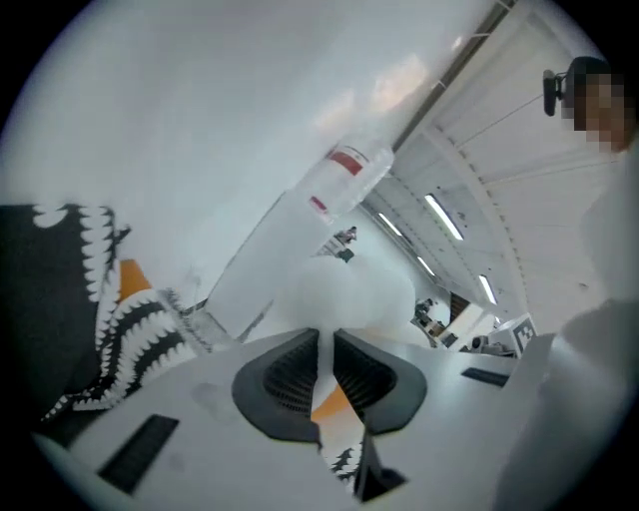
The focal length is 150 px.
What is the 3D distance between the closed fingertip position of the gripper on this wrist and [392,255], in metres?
6.30

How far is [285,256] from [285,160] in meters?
0.38

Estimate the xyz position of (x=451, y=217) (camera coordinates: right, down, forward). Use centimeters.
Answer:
(271.6, -76.2, 251.2)

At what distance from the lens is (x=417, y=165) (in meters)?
2.22

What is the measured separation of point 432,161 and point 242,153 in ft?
9.30

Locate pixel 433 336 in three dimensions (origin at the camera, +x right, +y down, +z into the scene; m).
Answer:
(3.838, 2.827, 4.044)

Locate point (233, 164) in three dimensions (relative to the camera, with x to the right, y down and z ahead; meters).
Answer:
(-0.201, -0.207, 0.290)

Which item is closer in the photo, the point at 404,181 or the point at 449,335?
the point at 404,181

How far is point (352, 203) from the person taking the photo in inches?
27.05

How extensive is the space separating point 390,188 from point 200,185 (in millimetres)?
4351

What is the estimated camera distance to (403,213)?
4.21 meters

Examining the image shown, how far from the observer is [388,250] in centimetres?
572.1

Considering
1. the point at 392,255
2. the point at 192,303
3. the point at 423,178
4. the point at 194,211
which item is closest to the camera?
the point at 194,211

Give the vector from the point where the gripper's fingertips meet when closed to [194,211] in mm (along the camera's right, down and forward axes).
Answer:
(-307, -154, 180)

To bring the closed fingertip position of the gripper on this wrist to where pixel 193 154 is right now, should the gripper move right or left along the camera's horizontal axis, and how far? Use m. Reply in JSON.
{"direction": "left", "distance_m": 0.233}

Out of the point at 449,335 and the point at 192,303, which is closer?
the point at 192,303

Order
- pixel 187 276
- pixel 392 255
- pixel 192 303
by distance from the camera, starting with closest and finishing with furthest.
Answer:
pixel 187 276
pixel 192 303
pixel 392 255

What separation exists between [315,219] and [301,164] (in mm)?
224

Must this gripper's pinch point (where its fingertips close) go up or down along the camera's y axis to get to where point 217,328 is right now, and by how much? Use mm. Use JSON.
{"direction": "down", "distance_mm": 366}

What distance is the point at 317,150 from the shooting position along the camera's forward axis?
1.761ft

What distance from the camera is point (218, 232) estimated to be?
434 mm

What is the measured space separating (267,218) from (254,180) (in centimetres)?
23.7

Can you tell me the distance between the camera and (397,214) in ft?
15.06

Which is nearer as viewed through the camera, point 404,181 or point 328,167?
point 328,167

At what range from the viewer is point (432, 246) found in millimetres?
4224

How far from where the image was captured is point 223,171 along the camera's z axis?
0.28 m

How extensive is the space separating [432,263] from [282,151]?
20.646 feet
